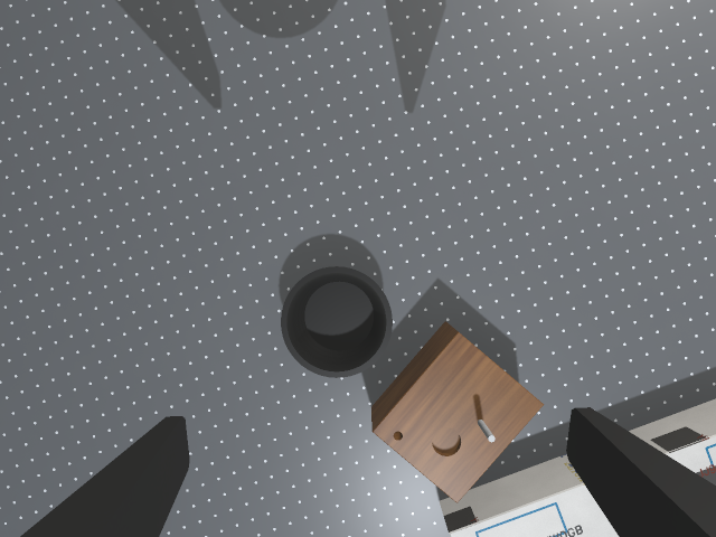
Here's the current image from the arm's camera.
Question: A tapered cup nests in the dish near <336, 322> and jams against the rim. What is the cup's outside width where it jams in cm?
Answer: Roughly 6.8cm

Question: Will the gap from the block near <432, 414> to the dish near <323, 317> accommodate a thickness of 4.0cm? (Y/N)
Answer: N

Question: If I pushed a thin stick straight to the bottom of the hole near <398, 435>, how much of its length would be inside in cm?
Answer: Roughly 1.2cm

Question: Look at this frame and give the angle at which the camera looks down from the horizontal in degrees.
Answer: Roughly 88 degrees

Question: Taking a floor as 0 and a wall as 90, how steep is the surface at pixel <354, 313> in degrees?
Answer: Roughly 0 degrees

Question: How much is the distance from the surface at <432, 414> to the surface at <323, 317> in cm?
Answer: Roughly 10.4cm

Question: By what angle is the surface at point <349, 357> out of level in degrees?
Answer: Roughly 73 degrees

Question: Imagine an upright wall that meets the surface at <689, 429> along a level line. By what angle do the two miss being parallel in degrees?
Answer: Roughly 0 degrees

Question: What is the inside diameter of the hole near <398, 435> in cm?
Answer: Roughly 0.6cm

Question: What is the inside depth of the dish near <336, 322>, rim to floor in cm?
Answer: Roughly 3.0cm

